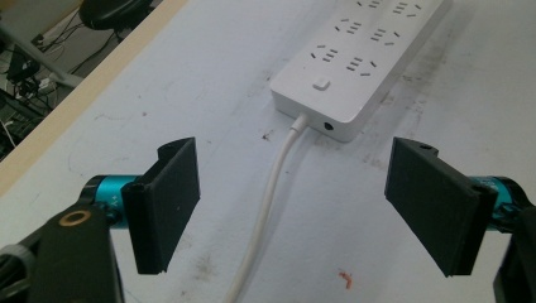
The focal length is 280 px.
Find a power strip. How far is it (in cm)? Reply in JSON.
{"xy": [331, 85], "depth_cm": 23.7}
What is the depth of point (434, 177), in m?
0.082
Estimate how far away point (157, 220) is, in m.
0.075
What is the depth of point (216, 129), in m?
0.281
